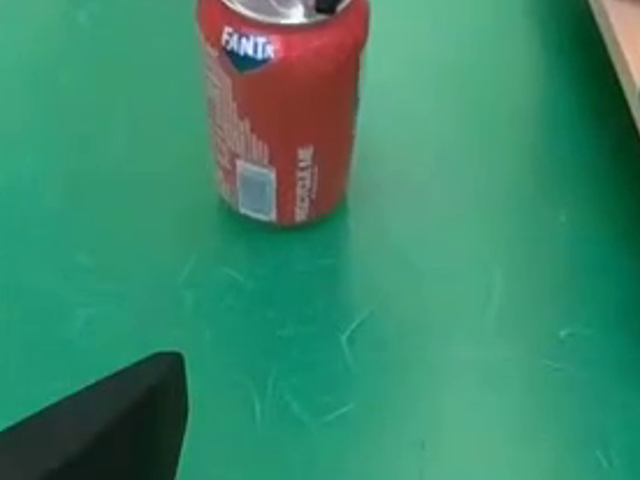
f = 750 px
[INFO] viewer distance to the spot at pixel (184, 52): 43.8 cm
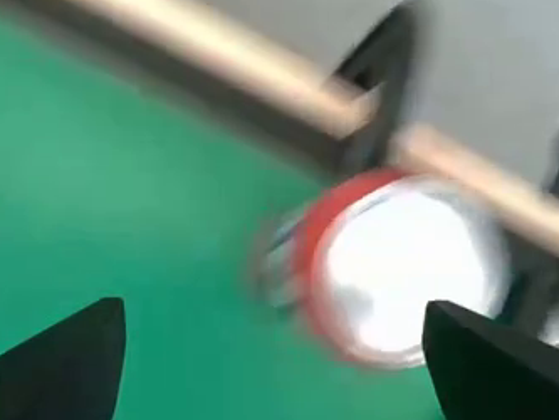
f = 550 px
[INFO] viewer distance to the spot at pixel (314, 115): 27.3 cm
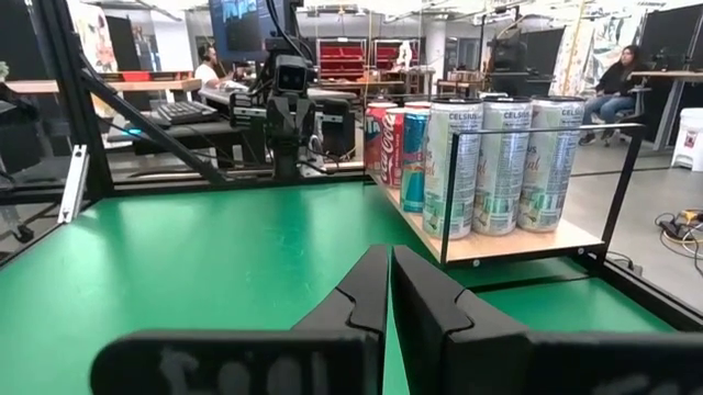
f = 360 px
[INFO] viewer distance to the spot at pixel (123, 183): 71.3 cm
